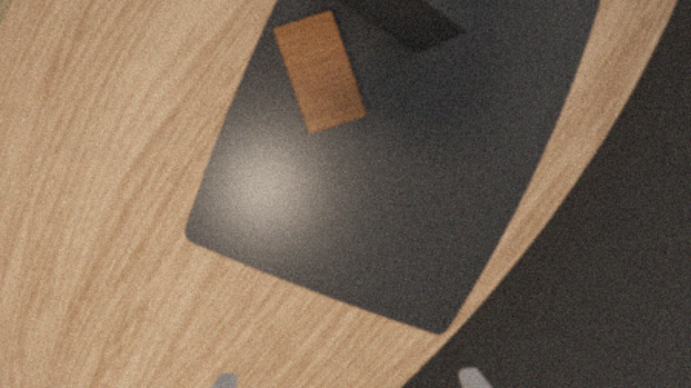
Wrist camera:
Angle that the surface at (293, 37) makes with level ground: 0 degrees
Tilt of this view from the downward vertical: 14 degrees
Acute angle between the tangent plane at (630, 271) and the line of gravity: 0 degrees
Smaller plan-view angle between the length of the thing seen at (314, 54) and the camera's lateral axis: 73 degrees
